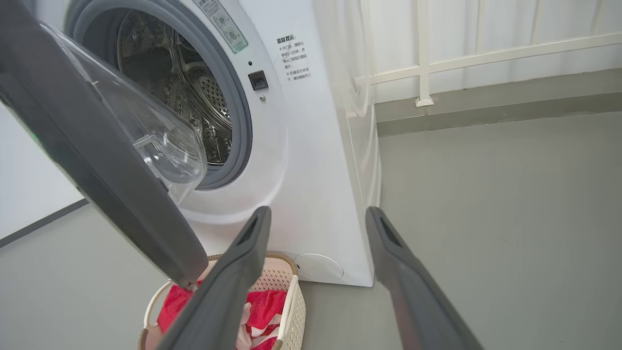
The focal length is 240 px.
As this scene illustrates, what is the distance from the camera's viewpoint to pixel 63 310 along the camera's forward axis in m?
0.737

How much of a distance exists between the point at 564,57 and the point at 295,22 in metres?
1.286

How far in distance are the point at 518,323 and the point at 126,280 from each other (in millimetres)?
1033

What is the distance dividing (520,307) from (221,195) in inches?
22.86

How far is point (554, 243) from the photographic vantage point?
477mm

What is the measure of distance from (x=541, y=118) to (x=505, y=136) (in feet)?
0.621

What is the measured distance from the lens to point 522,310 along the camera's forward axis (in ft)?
1.319

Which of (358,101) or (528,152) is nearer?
(358,101)

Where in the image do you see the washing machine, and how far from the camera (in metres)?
(316,170), 0.343 metres

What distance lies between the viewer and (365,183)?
447mm

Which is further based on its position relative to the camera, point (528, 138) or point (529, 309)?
point (528, 138)

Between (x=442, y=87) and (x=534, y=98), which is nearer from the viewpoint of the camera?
(x=534, y=98)

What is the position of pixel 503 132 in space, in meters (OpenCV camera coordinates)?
(0.705, -0.233, 0.850)

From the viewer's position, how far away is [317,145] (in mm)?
318

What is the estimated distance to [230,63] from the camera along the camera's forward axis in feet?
0.980

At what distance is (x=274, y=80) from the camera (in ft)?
0.962

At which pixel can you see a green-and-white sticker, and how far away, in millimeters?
(221, 25), 273 millimeters

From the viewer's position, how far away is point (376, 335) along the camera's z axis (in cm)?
44.1

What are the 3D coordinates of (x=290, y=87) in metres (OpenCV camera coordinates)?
(-0.023, -0.127, 0.280)
